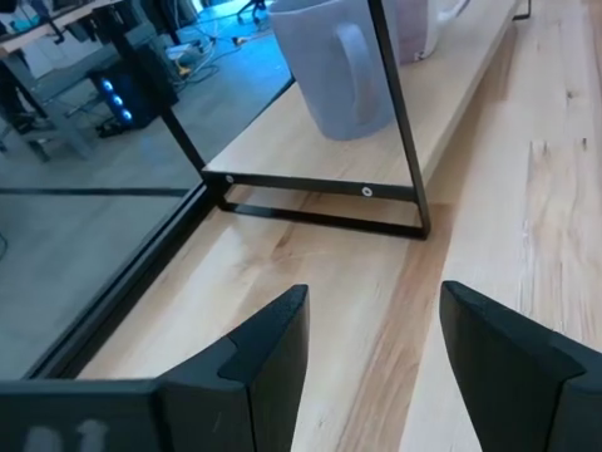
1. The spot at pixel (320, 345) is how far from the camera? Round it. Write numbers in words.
nine inches
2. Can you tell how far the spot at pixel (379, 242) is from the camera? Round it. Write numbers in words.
eleven inches
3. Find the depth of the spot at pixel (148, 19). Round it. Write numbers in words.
one hundred thirty-five inches
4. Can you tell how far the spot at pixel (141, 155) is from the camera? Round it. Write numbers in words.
one hundred ten inches
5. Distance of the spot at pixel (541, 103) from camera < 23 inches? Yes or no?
yes
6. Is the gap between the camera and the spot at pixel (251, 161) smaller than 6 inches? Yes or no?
no
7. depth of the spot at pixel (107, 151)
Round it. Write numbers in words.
one hundred twenty-one inches
